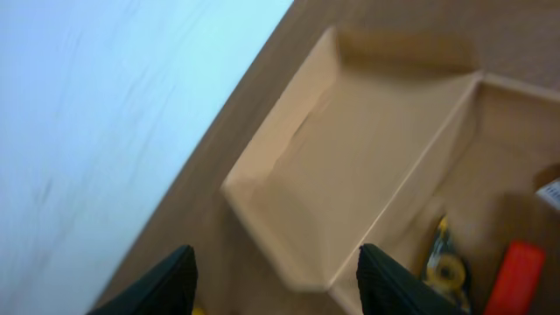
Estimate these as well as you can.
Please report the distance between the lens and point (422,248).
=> about 27.1 centimetres
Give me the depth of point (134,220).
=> about 51.2 centimetres
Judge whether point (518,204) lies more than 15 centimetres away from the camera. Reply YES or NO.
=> YES
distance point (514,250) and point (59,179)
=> about 53.2 centimetres
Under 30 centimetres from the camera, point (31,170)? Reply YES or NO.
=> NO
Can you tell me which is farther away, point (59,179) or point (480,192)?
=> point (59,179)
